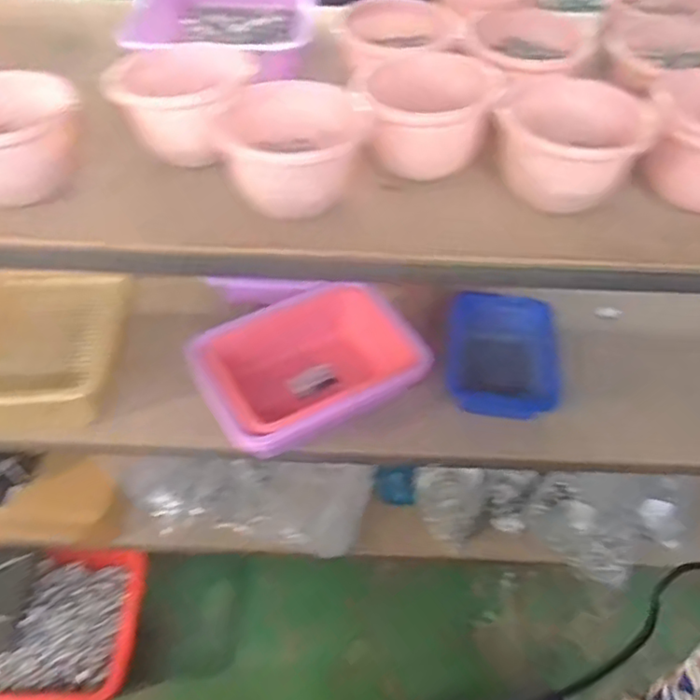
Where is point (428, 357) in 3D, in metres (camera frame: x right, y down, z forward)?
(0.112, 0.011, 0.870)

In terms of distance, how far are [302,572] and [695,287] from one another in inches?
37.56

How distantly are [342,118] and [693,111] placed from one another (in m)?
0.398

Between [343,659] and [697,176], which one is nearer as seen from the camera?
[697,176]

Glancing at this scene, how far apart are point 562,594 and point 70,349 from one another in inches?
45.07

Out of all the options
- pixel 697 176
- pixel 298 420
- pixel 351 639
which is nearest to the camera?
pixel 697 176

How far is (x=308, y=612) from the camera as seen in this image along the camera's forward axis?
1.269 meters

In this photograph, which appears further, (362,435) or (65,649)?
(65,649)

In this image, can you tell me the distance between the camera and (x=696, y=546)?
1.247 m

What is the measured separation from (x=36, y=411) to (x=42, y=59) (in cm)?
60.1

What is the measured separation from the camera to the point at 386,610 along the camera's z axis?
1.462 m

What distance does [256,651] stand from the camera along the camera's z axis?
49.11 inches

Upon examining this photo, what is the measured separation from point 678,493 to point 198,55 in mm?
1225

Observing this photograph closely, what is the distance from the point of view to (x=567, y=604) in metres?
1.357

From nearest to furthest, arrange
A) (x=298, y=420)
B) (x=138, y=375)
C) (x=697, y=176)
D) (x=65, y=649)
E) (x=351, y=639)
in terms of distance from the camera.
(x=697, y=176) < (x=298, y=420) < (x=138, y=375) < (x=65, y=649) < (x=351, y=639)

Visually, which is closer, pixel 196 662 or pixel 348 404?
pixel 348 404

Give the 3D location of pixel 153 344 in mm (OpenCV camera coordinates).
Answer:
(-347, -8, 1075)

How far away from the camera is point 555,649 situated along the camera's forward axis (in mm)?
1327

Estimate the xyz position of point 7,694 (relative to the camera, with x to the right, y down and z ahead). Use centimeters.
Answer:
(-63.9, 64.3, 109.2)

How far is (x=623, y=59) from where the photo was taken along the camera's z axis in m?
0.747

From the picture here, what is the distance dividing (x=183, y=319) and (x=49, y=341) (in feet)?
0.745

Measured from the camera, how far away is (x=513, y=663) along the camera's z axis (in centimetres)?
130.7

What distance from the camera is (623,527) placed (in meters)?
1.221
